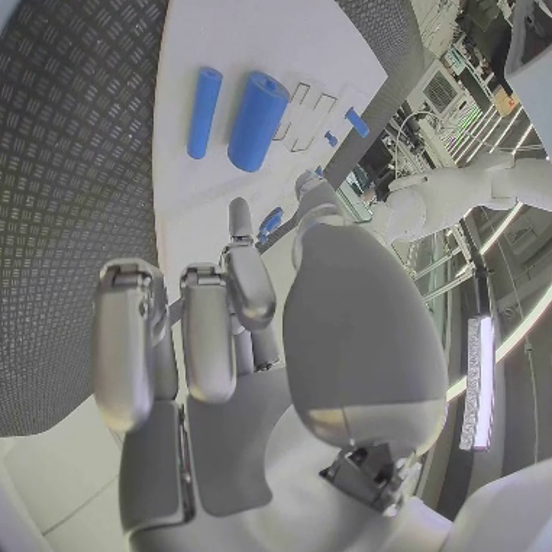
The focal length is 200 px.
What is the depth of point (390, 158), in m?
1.600
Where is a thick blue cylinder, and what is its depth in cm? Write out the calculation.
Pixel: (258, 119)
Endpoints: (237, 166), (272, 79)
Apparent size = sqrt((272 - 237)**2 + (166 - 79)**2) = 94 px
Actual size ~ 6.2 cm
Distance = focal length * actual size / apparent size = 200 * 6.2 / 94 = 13.2 cm
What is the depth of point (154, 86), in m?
0.081
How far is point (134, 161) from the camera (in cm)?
10.2
